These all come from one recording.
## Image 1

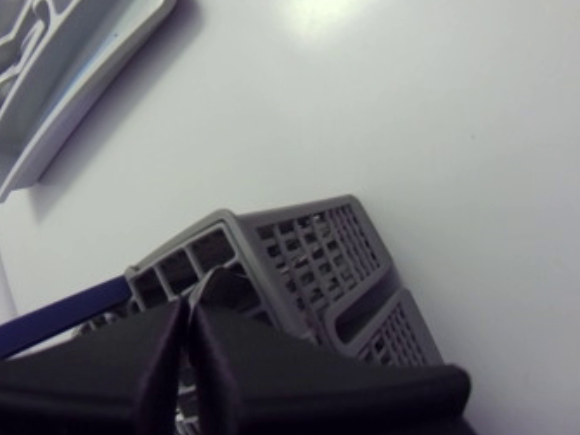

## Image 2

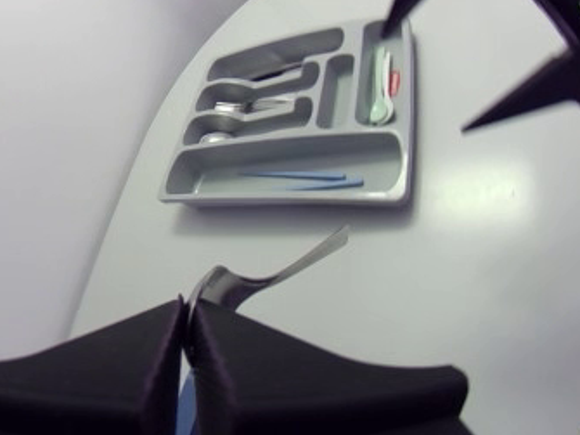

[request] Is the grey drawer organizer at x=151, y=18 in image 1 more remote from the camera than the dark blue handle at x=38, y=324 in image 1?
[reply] yes
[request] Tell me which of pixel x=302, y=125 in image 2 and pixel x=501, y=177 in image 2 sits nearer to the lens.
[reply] pixel x=501, y=177 in image 2
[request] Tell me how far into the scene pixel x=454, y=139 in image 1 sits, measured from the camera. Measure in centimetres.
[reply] 19.5
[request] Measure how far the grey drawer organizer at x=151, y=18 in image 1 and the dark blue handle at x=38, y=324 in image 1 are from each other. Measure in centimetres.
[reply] 22.8
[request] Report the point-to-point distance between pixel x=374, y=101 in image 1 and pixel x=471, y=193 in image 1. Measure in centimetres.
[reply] 7.4
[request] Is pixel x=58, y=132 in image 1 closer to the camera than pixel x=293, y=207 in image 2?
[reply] yes
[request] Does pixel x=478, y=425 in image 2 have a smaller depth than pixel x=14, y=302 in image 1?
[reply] yes
